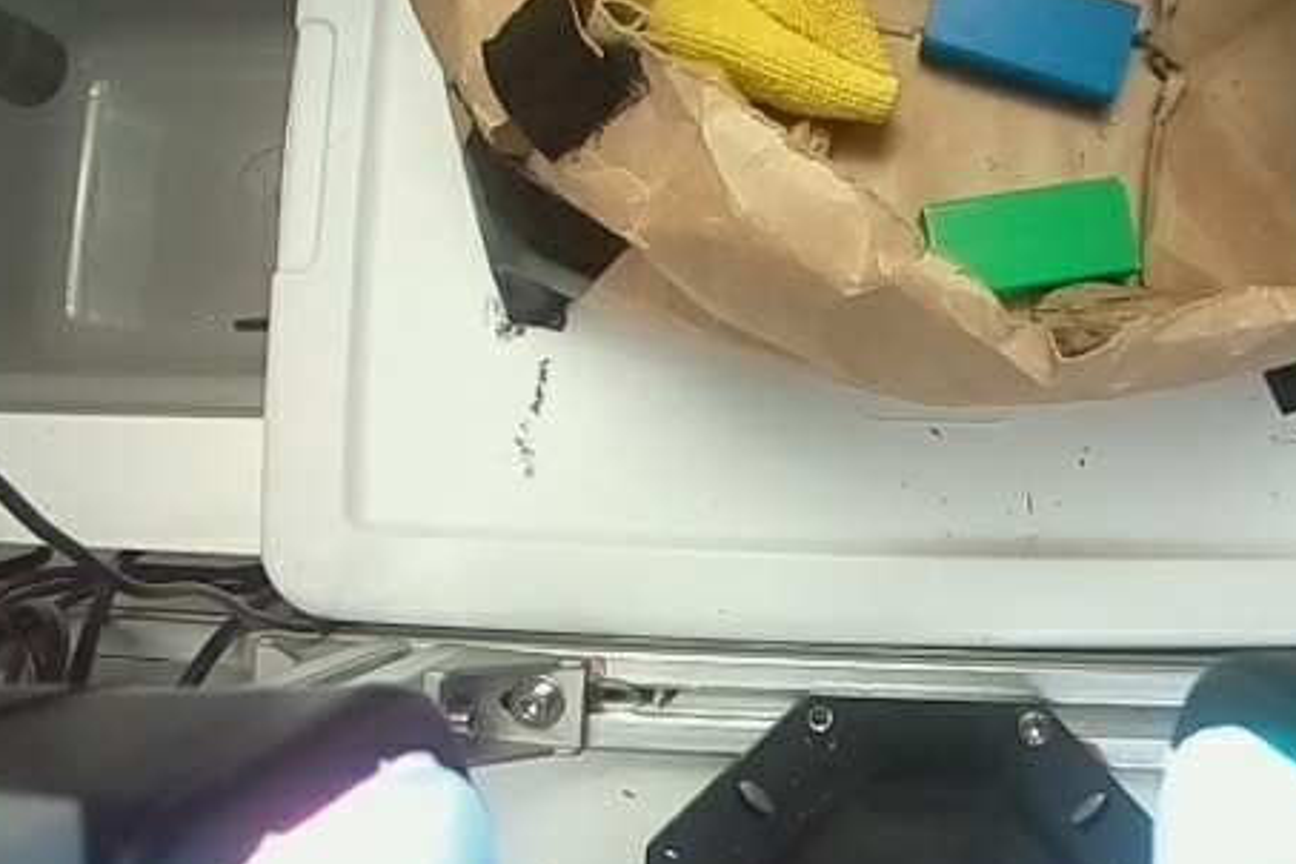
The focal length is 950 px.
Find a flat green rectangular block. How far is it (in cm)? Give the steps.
Position in the image: (1031, 236)
Edge pixels: (1023, 188), (1039, 293)
Apparent span = √((1039 − 1023)² + (293 − 188)²) = 106 px
Real span ≈ 3.2 cm
Distance = focal length × real span / apparent span = 950 × 3.2 / 106 = 28.7 cm
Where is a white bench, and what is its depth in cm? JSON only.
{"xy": [919, 516], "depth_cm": 28.2}
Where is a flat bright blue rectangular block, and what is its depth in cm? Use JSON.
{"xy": [1031, 24], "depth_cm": 27.6}
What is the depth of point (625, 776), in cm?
30.2
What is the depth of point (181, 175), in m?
0.327
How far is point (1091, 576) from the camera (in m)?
0.279
